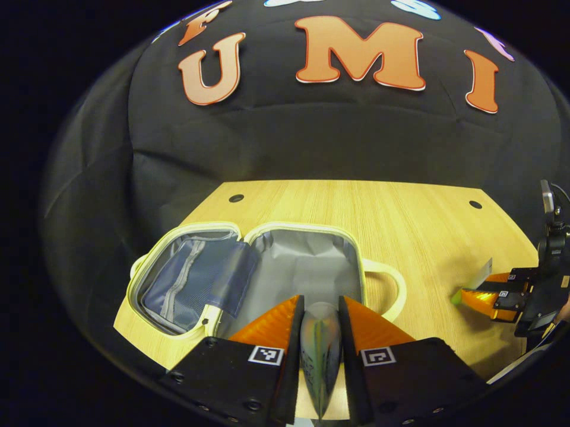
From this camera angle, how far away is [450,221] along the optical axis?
39.5 centimetres

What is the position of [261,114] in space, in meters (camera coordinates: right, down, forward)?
(-0.096, -0.378, 0.562)

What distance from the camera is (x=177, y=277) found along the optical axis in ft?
1.13

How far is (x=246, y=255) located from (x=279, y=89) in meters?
0.54

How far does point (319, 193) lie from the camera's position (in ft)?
2.05

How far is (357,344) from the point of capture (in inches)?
2.62

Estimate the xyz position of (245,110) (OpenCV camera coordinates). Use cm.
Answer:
(-15.6, -40.4, 56.4)

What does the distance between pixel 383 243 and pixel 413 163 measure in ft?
1.21

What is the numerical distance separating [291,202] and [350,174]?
0.24m

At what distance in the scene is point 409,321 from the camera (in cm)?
22.1

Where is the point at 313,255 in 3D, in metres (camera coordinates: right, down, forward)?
(0.058, 0.099, 0.384)

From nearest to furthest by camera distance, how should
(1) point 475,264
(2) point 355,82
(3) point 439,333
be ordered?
(3) point 439,333
(1) point 475,264
(2) point 355,82

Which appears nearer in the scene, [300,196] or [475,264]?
[475,264]

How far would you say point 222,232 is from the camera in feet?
1.41

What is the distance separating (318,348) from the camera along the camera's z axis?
0.08 m

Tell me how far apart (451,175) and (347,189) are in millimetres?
415

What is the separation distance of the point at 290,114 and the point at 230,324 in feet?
2.10

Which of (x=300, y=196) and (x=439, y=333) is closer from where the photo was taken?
(x=439, y=333)

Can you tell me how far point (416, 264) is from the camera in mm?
320

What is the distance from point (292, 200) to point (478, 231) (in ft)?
1.97

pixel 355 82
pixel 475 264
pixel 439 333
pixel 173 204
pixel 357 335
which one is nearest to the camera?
pixel 357 335

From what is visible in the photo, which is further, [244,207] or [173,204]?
[173,204]

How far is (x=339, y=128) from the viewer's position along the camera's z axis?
53.0 cm
